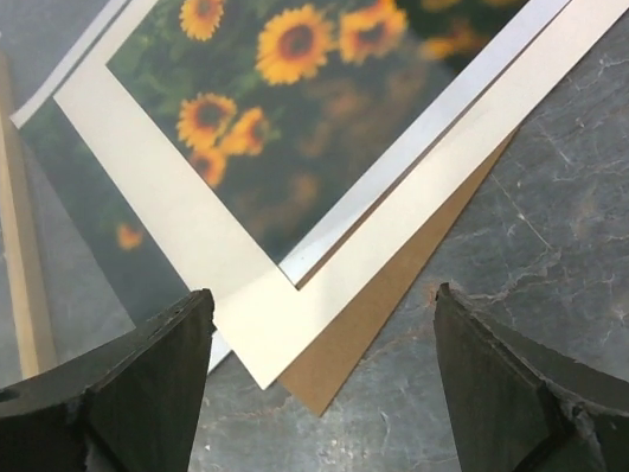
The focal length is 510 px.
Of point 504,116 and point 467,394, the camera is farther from point 504,116.
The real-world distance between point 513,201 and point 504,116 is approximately 4.4 centimetres.
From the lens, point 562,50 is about 25.2 centimetres away.
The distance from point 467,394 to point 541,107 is 18.8 centimetres.
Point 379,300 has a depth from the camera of 25.9 centimetres.
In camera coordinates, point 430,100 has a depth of 27.5 centimetres.
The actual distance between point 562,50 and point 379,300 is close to 15.5 centimetres.
